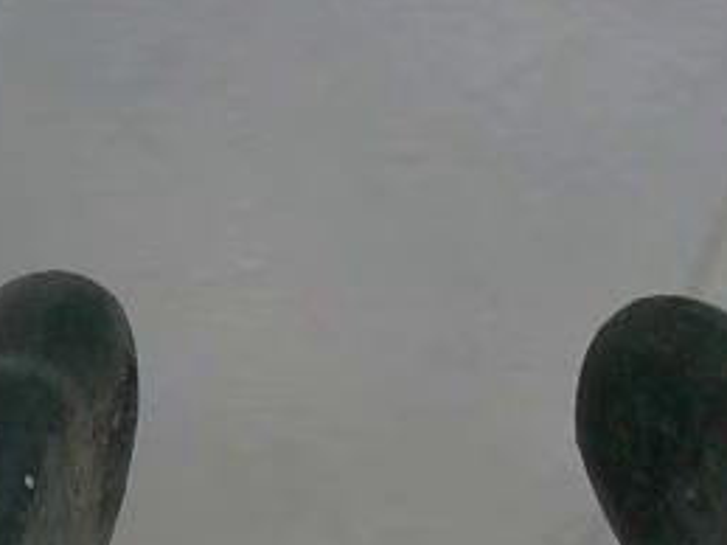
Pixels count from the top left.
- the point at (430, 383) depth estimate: 57.6 cm
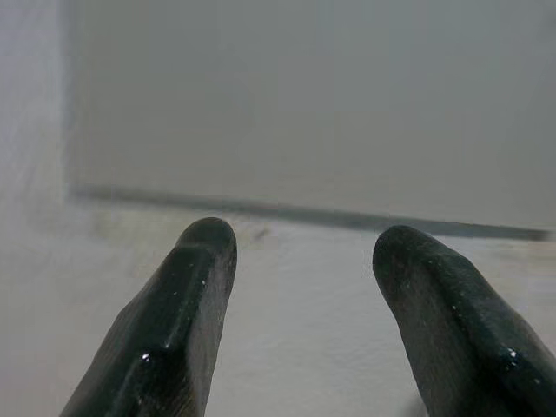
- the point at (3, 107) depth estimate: 13.4 cm
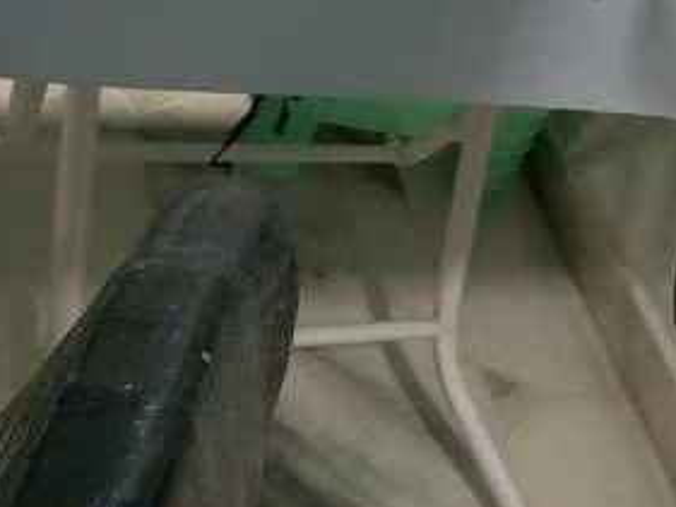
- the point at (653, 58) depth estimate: 22.5 cm
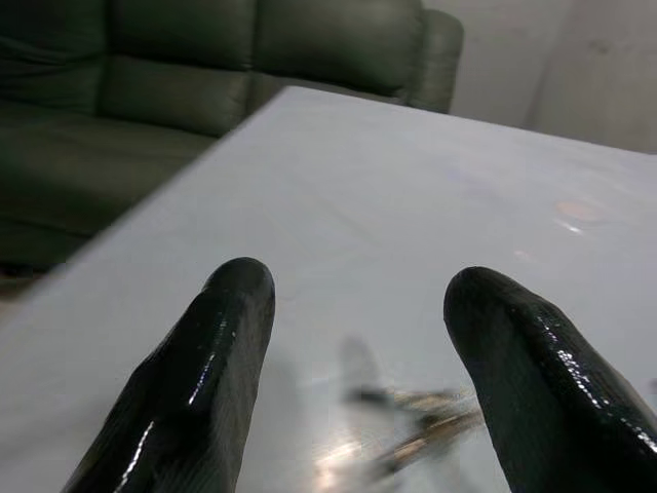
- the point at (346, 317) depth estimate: 23.0 cm
